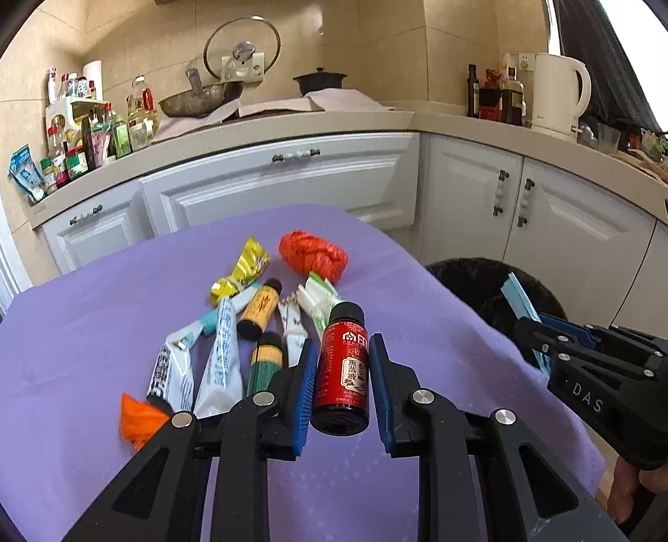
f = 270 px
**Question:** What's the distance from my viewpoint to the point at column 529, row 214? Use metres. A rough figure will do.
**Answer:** 0.50 metres or so.

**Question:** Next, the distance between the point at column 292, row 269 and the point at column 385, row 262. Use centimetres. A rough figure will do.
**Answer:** About 11 centimetres apart.

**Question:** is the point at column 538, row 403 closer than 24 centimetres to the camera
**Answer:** yes

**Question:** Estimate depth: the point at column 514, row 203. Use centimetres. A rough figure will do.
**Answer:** The camera is 53 centimetres from the point at column 514, row 203.

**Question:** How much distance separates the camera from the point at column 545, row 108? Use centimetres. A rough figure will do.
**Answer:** Somewhere near 46 centimetres.

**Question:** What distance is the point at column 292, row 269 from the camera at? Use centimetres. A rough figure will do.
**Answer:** The camera is 31 centimetres from the point at column 292, row 269.

